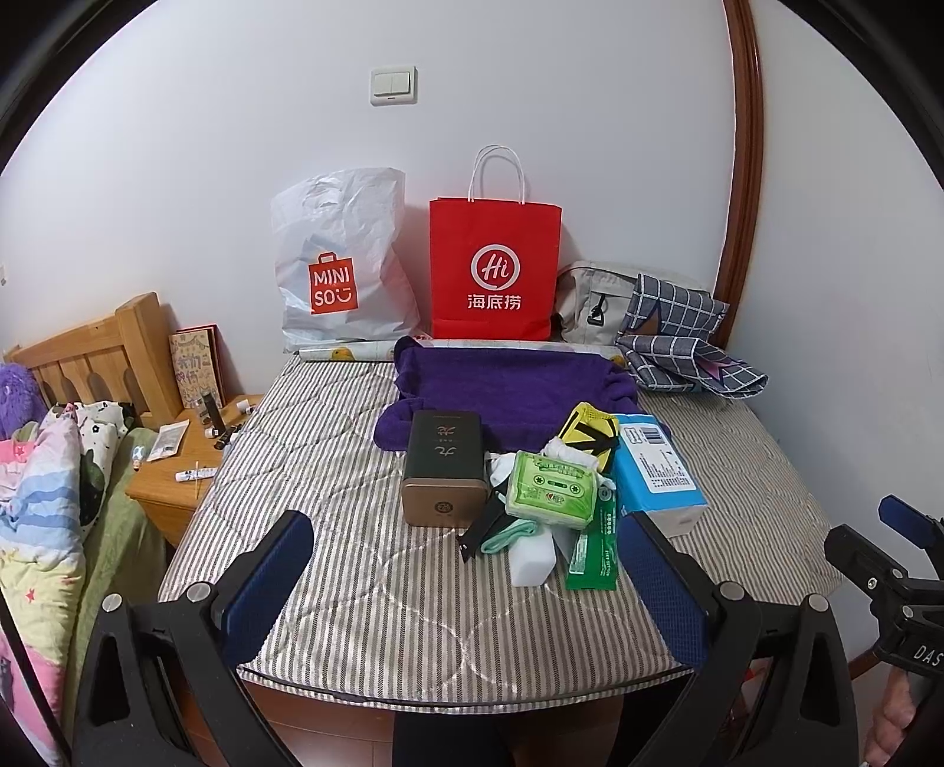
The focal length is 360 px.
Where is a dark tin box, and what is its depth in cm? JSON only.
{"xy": [443, 468], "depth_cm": 34.1}
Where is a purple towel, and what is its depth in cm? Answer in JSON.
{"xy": [507, 389], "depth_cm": 56.5}
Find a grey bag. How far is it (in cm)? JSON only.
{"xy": [590, 301], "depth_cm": 65.1}
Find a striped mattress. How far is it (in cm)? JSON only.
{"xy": [366, 590], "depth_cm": 29.7}
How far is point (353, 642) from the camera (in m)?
0.254
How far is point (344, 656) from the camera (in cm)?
24.2
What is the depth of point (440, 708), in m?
0.224
